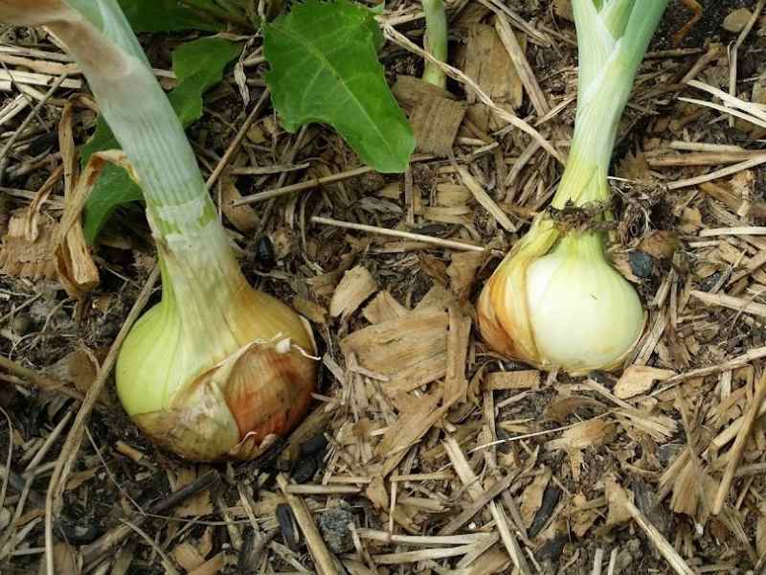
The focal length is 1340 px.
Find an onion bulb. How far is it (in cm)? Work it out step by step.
Pixel: (561, 306)
Edges: (484, 287), (643, 323)
Size in pixels = sqrt((643 - 484)**2 + (323 - 287)**2) = 163 px
True size ~ 6.3 cm
Depth = focal length * true size / size in pixels = 1340 * 6.3 / 163 = 51.8 cm
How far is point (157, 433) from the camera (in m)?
0.516
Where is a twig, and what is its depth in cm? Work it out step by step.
Pixel: (316, 183)
Edges: (232, 204), (433, 156)
Size in pixels = sqrt((433 - 232)**2 + (204 - 156)**2) = 207 px
True size ~ 8.8 cm
Depth = focal length * true size / size in pixels = 1340 * 8.8 / 207 = 57.0 cm
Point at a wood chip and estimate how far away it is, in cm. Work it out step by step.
Pixel: (403, 349)
Edges: (346, 355), (446, 344)
Size in pixels = sqrt((446 - 346)**2 + (355 - 344)**2) = 101 px
True size ~ 4.1 cm
Depth = focal length * true size / size in pixels = 1340 * 4.1 / 101 = 54.4 cm
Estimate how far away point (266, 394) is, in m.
0.516
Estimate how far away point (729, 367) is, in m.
0.519
